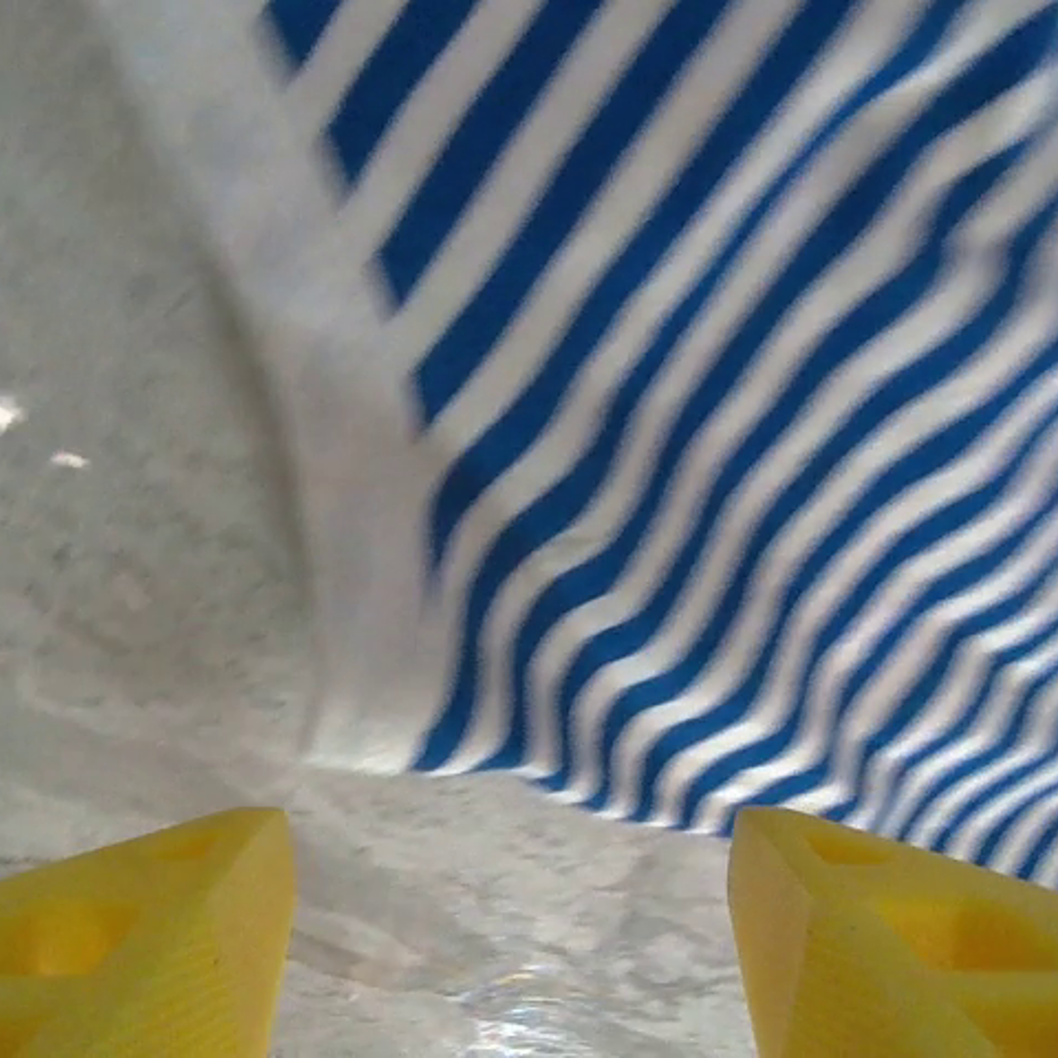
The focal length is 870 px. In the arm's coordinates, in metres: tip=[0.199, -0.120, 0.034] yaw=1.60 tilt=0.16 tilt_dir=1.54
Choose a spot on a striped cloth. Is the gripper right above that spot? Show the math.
Striped cloth: pixel (779, 342)
Spot straight below the gripper: (479, 712)
Offset right in the image ≈ 0.034 m
Offset up in the image ≈ 0.048 m
Image right, in the arm's axes = (cos(yaw), sin(yaw)) = (cos(1.60), sin(1.60)) = (-0.029, 1.000)
Image up, in the arm's axes = (-sin(yaw), cos(yaw)) = (-1.000, -0.029)
Move = offset right × image right + offset up × image up = 0.034 × (-0.029, 1.000) + 0.048 × (-1.000, -0.029) = (-0.049, 0.033) m
Goal = tip + move = (0.199, -0.120) + (-0.049, 0.033) = (0.150, -0.087) m
Distance to move = √((-0.049)² + 0.033²) = 0.059 m
Lined up (within 0.02 m)? 0.059 ≥ 0.02, so no
